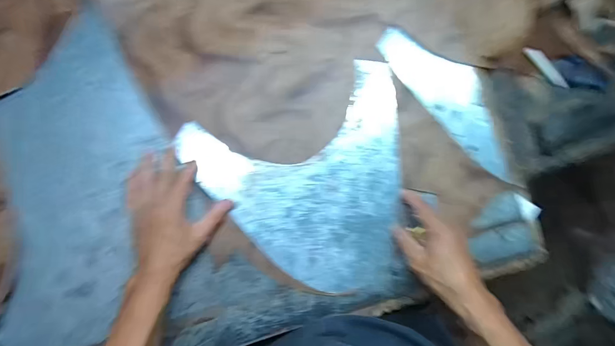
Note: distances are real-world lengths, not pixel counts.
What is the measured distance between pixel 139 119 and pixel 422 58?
0.407 meters

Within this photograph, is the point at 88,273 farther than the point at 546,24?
No

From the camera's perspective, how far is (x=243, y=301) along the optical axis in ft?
1.424

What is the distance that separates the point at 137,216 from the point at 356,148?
29.6 centimetres

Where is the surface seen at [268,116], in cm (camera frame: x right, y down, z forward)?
(-5.4, -7.7, 45.7)

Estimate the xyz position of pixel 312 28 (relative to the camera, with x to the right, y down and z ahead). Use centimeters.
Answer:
(0.7, -20.1, 46.2)

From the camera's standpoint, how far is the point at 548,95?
52.5 centimetres

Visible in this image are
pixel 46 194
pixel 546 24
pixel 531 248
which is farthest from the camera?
pixel 546 24

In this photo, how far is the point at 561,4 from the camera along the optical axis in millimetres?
524

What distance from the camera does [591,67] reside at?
520mm

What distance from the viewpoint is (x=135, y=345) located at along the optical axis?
33.7cm

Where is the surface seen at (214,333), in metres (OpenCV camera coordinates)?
(-0.121, 0.211, 0.428)

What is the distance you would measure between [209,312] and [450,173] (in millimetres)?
382

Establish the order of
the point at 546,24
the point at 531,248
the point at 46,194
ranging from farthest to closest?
the point at 546,24 > the point at 531,248 > the point at 46,194

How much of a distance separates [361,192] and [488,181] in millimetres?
182

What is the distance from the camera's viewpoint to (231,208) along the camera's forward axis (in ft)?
1.427

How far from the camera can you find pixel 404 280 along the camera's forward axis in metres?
0.452

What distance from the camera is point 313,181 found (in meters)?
0.455

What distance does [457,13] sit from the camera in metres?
0.495

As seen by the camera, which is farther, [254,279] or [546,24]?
[546,24]

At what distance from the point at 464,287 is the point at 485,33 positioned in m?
0.385

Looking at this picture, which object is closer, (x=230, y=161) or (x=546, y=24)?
(x=230, y=161)

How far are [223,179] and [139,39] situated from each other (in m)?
0.220
